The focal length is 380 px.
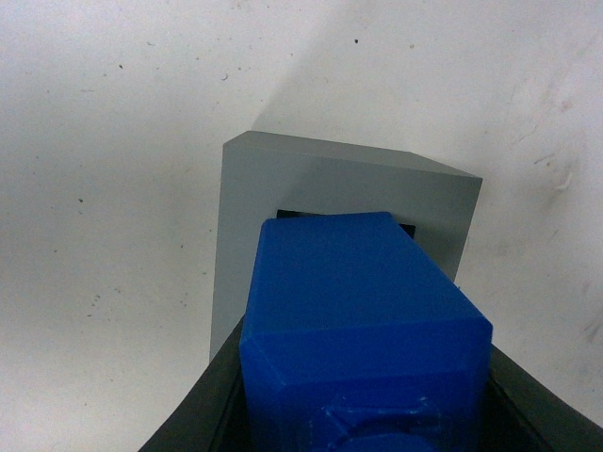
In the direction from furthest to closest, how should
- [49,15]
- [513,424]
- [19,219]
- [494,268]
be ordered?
[494,268], [19,219], [49,15], [513,424]

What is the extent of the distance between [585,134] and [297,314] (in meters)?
0.215

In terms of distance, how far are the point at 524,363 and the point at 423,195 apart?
18.9cm

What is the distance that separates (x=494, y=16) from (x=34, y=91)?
0.224 meters

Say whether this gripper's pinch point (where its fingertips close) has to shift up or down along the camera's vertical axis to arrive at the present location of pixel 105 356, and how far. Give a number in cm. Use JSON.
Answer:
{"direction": "down", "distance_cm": 5.2}

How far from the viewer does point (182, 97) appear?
0.597 ft

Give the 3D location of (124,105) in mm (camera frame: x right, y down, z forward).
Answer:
(-86, -61, 181)

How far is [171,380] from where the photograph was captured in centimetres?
23.2

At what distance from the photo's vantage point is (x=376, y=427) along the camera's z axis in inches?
2.54

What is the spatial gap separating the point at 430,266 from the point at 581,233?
19.2 centimetres

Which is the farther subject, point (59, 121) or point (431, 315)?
point (59, 121)

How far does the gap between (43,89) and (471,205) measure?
198 millimetres

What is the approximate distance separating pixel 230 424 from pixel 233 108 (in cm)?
15.5

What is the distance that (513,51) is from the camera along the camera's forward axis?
0.185 m

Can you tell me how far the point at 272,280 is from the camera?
83 mm

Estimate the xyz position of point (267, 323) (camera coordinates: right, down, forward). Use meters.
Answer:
(-0.006, 0.017, 0.068)

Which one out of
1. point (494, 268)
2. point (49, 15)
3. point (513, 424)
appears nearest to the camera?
point (513, 424)

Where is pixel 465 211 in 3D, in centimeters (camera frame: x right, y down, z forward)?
(5.8, -0.7, 13.2)

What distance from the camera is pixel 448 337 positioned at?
0.066 meters

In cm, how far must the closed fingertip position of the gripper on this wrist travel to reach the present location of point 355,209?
4.4

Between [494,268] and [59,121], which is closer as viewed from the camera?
[59,121]

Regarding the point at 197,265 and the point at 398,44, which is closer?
the point at 398,44

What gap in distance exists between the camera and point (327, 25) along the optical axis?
17.8 cm

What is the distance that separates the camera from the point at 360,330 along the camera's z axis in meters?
0.065

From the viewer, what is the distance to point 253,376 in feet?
0.217

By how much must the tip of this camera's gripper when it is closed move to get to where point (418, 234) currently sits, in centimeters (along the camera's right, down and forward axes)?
(3.4, -2.1, 3.4)

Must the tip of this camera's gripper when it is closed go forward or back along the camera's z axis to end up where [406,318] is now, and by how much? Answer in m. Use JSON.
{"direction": "back", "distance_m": 0.034}
